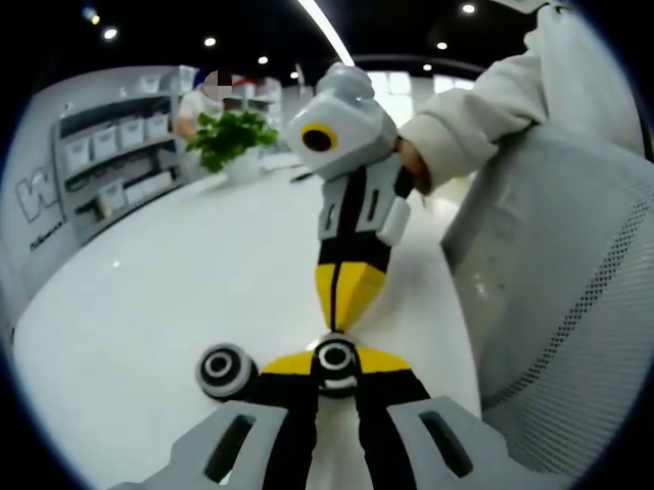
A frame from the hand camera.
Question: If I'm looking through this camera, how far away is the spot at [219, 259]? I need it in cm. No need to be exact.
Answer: 27 cm.

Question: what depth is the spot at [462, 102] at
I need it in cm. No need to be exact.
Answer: 17 cm.

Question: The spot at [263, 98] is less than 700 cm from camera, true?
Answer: Yes.

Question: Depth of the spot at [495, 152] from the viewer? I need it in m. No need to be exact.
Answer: 0.18 m.

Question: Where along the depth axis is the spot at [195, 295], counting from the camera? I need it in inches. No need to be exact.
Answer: 8 in.

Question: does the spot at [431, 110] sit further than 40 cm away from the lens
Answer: No.

